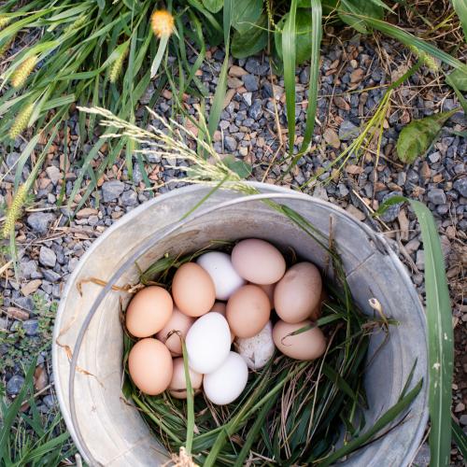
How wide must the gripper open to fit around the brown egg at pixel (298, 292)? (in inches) Around 1.6 inches
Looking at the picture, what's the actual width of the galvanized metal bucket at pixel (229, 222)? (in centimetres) Around 31.2 centimetres
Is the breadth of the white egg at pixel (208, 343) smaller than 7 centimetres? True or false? True
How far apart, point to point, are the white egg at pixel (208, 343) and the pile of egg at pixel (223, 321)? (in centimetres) Around 2.7 centimetres
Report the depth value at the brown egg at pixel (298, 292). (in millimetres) Around 914 millimetres
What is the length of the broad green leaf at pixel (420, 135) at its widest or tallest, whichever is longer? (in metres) Around 0.071 metres
